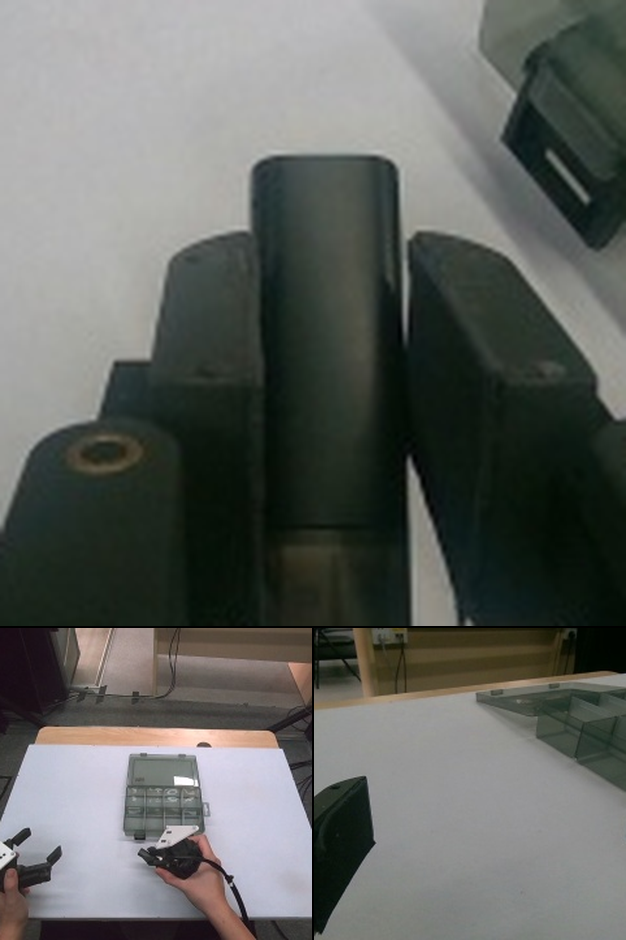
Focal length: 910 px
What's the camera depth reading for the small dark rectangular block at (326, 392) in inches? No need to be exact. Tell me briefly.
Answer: 4 in from the camera.
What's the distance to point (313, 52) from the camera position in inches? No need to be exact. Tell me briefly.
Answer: Its depth is about 7 in.
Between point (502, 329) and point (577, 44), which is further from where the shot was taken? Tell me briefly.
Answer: My answer is point (577, 44).
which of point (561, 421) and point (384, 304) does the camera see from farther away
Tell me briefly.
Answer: Point (384, 304) is further away.
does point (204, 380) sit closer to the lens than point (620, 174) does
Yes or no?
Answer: yes
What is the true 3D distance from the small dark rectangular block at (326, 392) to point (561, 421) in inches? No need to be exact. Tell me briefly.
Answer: Roughly 1 in in a straight line.
